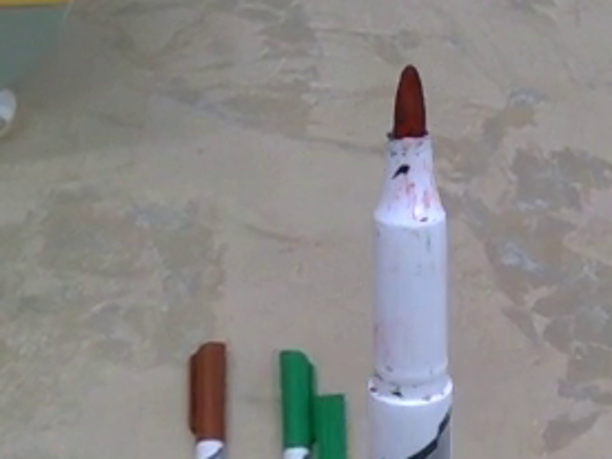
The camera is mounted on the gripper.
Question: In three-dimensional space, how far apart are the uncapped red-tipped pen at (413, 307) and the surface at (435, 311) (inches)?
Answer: 0.1

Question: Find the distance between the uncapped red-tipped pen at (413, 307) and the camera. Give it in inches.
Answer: 4.0

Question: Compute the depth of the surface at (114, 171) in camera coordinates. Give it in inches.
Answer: 17.2

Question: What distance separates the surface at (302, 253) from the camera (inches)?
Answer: 16.9

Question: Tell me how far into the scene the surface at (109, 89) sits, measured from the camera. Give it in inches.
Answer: 18.1

